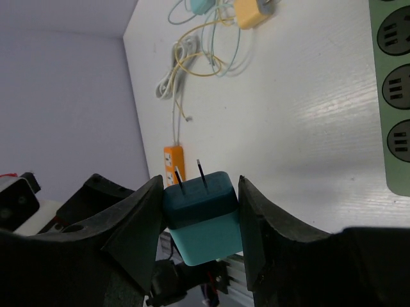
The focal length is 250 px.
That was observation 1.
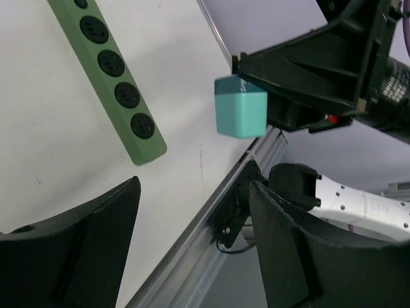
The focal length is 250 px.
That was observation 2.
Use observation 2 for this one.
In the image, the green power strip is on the left.
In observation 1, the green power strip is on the right.
